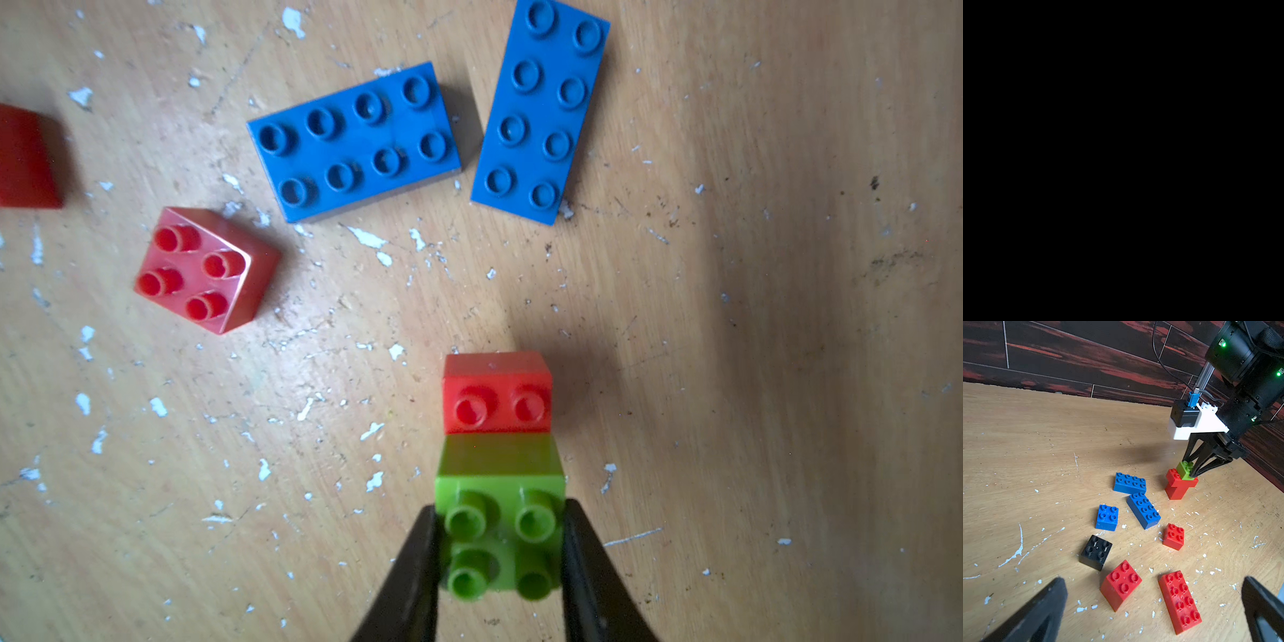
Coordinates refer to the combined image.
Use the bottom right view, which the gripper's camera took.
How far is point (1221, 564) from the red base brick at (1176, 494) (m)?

Roughly 0.148 meters in a straight line.

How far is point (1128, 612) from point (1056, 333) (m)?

Roughly 0.591 meters in a straight line.

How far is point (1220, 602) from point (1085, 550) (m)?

Roughly 0.216 meters in a straight line.

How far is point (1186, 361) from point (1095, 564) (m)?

Roughly 0.803 meters in a straight line.

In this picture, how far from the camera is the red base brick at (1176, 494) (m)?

Somewhere near 0.369 meters.

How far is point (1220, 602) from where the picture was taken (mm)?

It's about 256 millimeters away.

